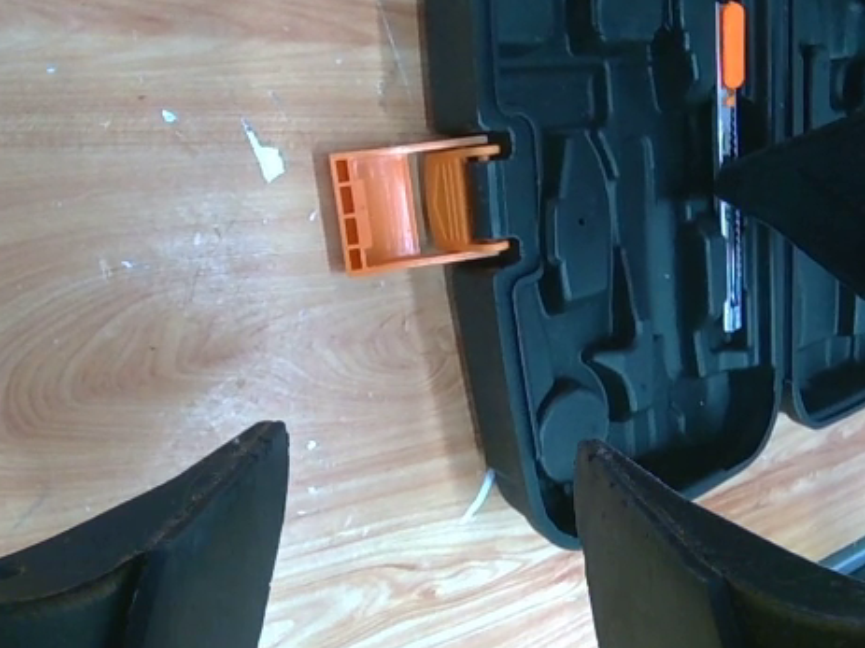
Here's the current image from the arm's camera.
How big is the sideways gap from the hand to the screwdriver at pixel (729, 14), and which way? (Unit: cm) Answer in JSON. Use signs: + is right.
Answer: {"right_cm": 10.4}
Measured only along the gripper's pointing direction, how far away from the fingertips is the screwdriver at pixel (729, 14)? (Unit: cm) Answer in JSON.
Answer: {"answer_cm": 18.4}
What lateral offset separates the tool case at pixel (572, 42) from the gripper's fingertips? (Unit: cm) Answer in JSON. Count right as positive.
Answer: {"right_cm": 4.4}
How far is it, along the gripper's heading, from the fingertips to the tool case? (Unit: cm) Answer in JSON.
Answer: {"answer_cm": 15.2}
